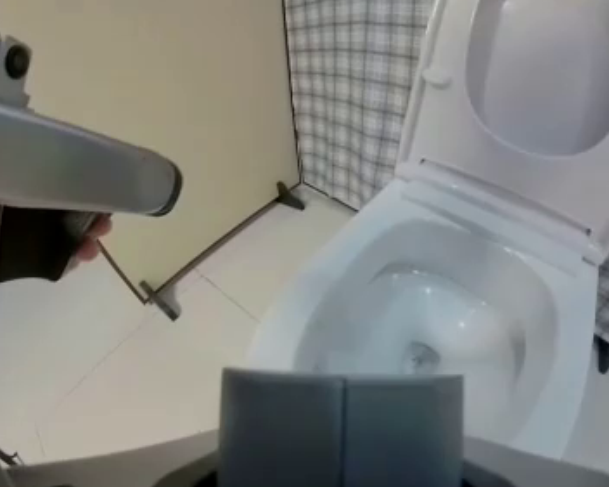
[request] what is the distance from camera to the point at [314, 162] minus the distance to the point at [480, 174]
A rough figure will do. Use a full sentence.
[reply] The extra depth of the point at [314, 162] over the point at [480, 174] is 79 centimeters.
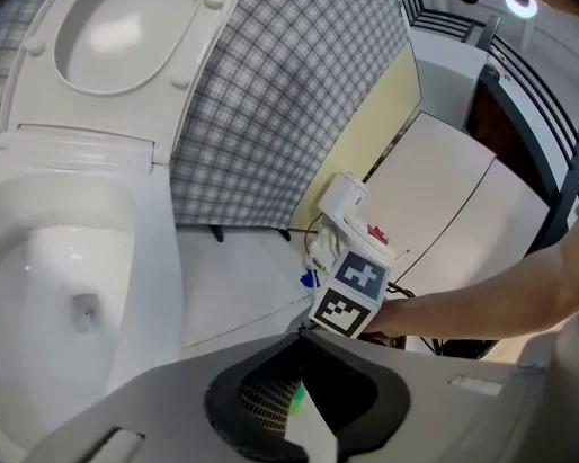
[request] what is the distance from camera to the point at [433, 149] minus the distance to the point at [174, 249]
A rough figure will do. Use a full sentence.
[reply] The extra depth of the point at [433, 149] over the point at [174, 249] is 108 centimeters.
